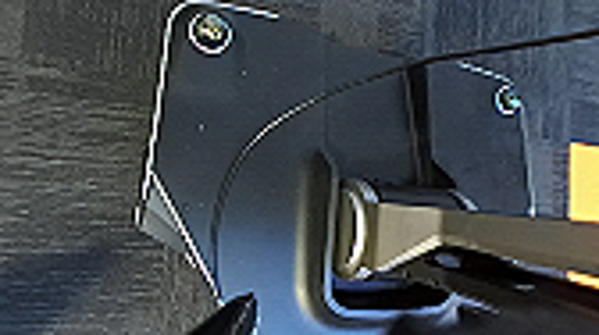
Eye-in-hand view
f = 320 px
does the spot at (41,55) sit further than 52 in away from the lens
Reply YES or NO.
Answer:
NO
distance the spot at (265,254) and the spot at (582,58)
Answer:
It comes to 50.5 in.
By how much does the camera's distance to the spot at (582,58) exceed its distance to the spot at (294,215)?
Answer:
24.7 in, approximately.
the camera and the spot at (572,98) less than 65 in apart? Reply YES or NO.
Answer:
YES
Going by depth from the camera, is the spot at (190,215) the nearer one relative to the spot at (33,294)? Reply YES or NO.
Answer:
YES
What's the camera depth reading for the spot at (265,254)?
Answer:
It's 16.0 in away.
